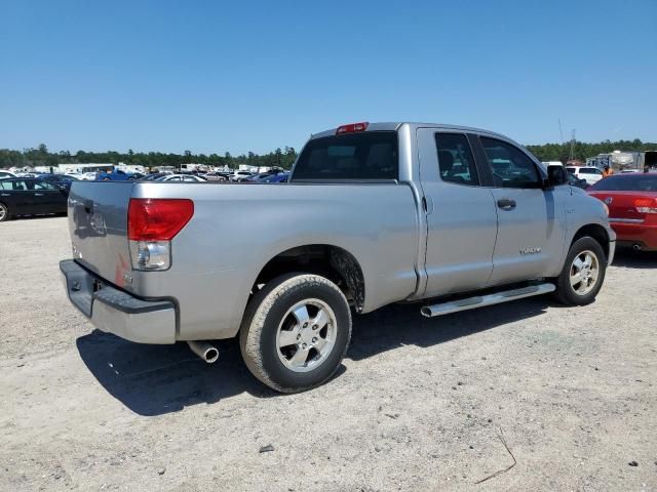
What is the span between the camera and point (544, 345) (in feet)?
14.8

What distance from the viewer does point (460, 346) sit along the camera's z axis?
4461mm

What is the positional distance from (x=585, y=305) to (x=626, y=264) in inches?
131

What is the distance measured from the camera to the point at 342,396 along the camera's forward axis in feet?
11.5

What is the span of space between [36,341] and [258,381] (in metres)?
2.23

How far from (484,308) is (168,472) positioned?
4.04 meters

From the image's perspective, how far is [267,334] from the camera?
3.25 meters

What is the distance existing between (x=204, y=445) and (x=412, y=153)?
105 inches

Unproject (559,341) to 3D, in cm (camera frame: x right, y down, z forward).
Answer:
(211, 87, 460)

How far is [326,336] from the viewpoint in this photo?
11.9 feet

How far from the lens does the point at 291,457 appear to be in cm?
277

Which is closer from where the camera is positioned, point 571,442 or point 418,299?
point 571,442

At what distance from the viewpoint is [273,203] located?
3.20 m

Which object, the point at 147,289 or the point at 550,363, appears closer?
the point at 147,289

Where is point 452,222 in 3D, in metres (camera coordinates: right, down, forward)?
(1.02, -0.19, 4.17)

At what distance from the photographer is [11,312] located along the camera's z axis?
211 inches

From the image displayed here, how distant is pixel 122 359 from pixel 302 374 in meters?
1.65

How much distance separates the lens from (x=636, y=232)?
784 centimetres

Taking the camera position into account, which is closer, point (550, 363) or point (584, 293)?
point (550, 363)

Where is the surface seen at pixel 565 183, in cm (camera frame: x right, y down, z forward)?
(251, -66, 535)

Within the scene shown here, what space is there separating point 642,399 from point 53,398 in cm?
403

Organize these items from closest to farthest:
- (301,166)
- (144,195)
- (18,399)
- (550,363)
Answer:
(144,195), (18,399), (550,363), (301,166)

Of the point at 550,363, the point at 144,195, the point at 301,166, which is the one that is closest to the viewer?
the point at 144,195
